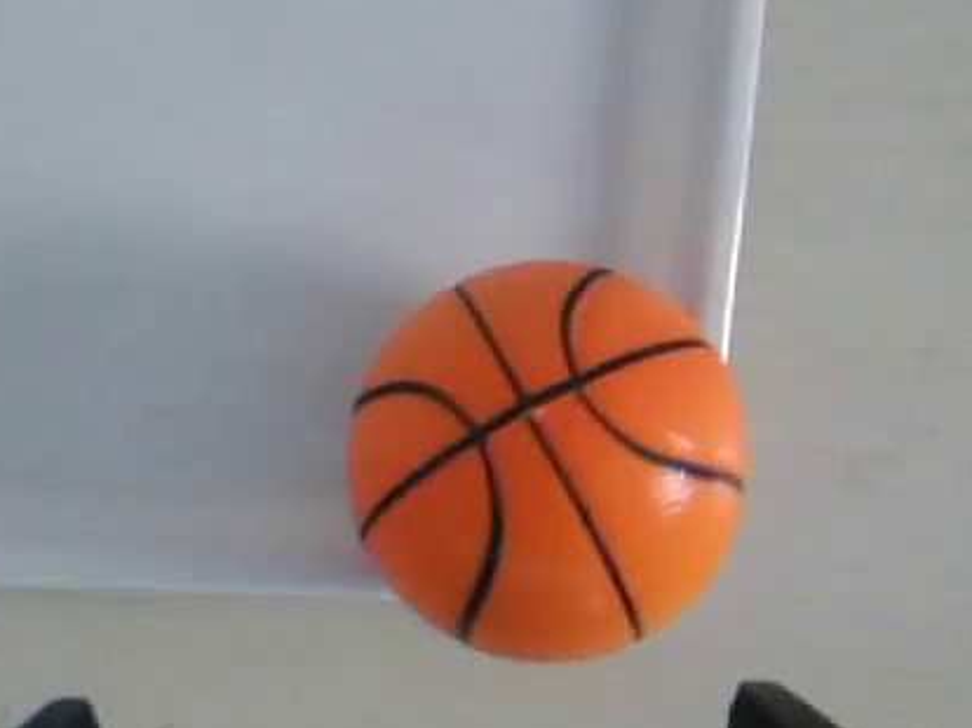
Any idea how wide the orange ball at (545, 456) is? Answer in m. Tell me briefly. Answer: Around 0.056 m across.
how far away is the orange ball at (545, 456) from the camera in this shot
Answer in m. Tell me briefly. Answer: Roughly 0.149 m from the viewpoint.
